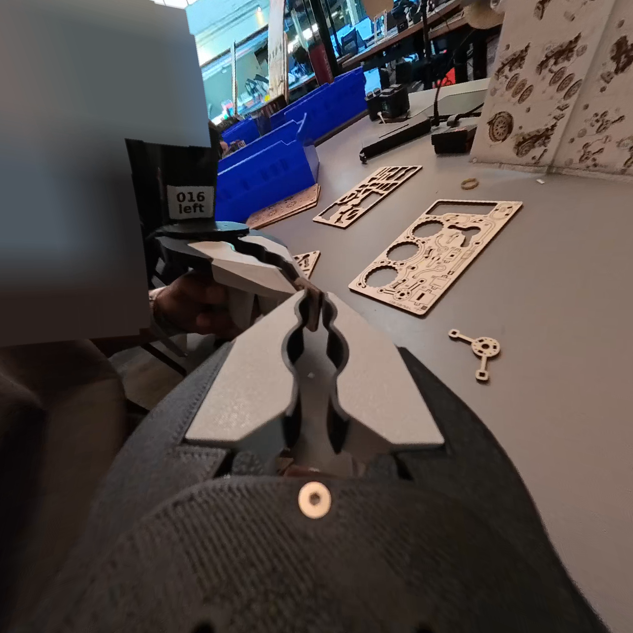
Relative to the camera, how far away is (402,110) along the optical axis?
648 millimetres

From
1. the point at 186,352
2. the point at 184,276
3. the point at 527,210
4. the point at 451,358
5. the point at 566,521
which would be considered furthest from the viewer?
the point at 186,352

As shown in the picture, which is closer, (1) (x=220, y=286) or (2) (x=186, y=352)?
(1) (x=220, y=286)

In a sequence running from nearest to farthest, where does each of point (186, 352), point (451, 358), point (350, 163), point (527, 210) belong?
point (451, 358), point (527, 210), point (186, 352), point (350, 163)

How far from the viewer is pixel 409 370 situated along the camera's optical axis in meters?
0.084

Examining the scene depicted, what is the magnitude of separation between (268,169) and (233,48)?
204.3 cm

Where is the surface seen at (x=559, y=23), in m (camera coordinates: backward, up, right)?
(-0.227, 0.251, 0.208)

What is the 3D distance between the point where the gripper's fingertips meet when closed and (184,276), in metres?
0.136

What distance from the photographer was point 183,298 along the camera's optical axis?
239 mm

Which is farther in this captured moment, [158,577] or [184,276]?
[184,276]

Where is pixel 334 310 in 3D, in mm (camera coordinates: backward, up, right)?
(-117, 3, 8)

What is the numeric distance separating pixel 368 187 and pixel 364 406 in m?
0.442

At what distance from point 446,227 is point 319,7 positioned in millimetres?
1693

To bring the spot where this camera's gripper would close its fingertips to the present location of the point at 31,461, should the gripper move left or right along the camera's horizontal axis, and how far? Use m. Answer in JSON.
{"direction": "left", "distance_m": 0.200}

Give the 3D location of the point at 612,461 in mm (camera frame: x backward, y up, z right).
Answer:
(-120, -65, 134)

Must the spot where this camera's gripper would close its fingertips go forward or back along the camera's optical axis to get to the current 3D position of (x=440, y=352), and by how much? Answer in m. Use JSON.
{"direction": "forward", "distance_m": 0.038}

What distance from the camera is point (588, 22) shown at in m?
0.215

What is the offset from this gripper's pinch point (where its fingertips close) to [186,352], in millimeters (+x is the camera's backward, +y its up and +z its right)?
(-177, -59, -161)

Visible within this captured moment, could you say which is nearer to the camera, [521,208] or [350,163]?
[521,208]

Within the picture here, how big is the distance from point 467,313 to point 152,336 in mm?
324

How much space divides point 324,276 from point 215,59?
6.665 m

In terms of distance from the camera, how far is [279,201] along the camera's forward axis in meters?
0.567

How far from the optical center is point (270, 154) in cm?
50.2

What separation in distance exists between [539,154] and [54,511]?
1.656 feet

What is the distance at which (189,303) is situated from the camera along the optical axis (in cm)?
24.0

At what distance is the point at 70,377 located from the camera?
25.0 cm

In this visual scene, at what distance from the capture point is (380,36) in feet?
7.268
